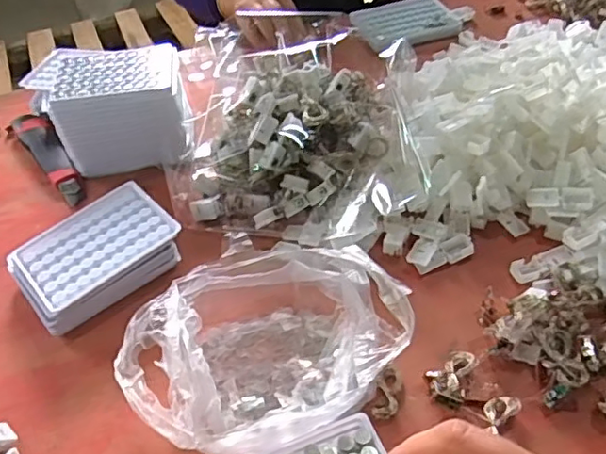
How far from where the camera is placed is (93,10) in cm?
206.3

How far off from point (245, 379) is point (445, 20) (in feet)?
1.941

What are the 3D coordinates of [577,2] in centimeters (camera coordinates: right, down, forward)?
(37.1, -30.4, 82.4)

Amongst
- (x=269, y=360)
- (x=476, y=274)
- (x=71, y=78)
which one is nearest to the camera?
(x=269, y=360)

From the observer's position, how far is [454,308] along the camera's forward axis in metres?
0.512

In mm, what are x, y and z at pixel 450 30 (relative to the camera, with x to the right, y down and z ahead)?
(199, -266, 817)

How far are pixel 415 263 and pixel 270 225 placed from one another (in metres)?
0.143

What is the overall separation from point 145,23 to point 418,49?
4.071ft

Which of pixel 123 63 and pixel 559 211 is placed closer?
pixel 559 211

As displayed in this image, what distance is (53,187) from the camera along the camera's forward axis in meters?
0.639

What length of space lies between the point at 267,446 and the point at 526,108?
412 millimetres

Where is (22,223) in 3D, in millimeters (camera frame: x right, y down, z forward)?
(-293, -3, 607)

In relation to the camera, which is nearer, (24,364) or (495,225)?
(24,364)

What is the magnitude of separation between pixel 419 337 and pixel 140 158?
34.9cm

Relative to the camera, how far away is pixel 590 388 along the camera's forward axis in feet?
1.479

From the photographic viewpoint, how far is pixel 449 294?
525mm

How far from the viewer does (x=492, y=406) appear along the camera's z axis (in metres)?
0.437

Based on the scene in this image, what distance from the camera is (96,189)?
63.6 centimetres

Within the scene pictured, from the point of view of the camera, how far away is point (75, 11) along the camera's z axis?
204.3 centimetres

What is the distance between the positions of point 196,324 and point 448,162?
0.959 ft

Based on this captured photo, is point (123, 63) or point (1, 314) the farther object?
point (123, 63)

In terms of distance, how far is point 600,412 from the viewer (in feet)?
1.429

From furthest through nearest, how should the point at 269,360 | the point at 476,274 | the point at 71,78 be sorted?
the point at 71,78
the point at 476,274
the point at 269,360
